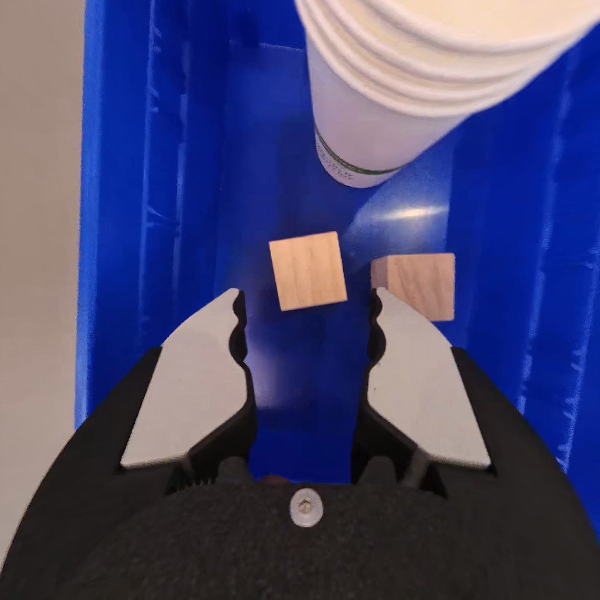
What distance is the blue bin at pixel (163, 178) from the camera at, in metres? Around 0.135 m.
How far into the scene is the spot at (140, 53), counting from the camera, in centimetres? Around 11.6 cm.
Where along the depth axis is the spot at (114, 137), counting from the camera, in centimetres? Around 10.6 cm.
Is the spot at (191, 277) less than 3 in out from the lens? No.
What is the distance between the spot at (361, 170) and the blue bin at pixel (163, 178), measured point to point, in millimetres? Around 102 mm.
